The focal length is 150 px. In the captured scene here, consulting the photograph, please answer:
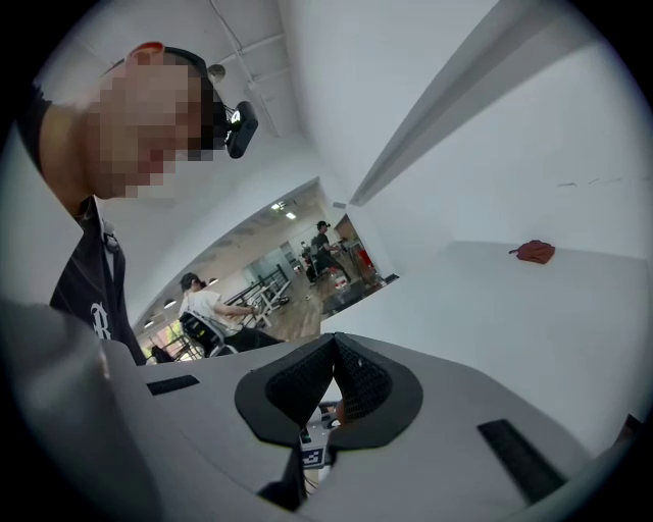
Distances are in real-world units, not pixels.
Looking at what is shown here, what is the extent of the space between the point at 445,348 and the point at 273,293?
463.0 centimetres

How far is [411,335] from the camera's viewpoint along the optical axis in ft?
1.430

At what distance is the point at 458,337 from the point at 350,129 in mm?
1220

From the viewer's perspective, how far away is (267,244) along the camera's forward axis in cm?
427.0

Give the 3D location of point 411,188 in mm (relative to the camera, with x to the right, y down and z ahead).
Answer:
(527, -457, 878)

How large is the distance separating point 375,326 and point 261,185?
225.9 cm

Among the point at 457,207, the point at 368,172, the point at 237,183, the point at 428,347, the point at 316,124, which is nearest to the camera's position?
the point at 428,347

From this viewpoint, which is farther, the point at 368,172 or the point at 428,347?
the point at 368,172

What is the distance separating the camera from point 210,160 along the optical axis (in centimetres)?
173.8

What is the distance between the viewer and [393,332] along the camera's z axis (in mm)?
494

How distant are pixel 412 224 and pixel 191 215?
3.038m

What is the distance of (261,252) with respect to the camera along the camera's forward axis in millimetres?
4282

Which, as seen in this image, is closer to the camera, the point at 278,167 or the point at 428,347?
the point at 428,347

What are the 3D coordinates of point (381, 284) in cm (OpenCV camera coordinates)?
(76.2, 38.8, 221.8)

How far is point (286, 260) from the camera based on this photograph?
4.360 meters

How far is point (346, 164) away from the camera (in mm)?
1290

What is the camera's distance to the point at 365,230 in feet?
6.933

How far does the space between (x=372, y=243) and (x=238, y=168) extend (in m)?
2.290

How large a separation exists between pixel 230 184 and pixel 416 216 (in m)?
2.455

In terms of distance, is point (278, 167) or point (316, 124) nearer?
point (316, 124)

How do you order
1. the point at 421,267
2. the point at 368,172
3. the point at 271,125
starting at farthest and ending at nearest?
the point at 271,125, the point at 368,172, the point at 421,267

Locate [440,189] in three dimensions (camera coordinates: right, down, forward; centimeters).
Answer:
(57.1, -36.2, 66.1)

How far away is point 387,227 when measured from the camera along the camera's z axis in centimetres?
163.6
